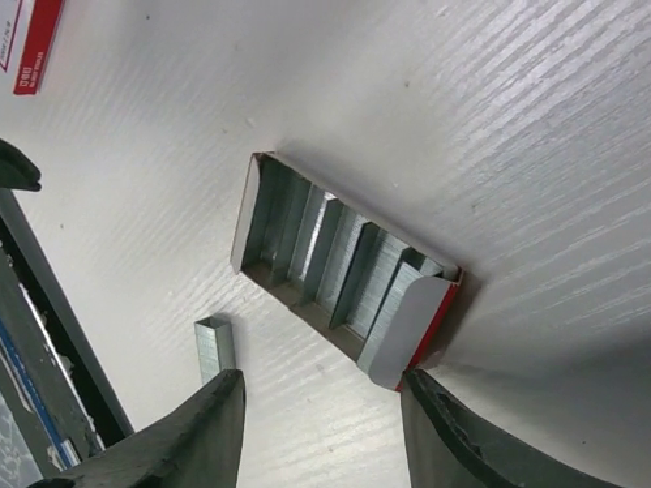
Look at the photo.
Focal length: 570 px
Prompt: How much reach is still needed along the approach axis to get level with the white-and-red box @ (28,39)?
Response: 14.3 cm

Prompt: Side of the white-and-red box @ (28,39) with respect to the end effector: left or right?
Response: Left

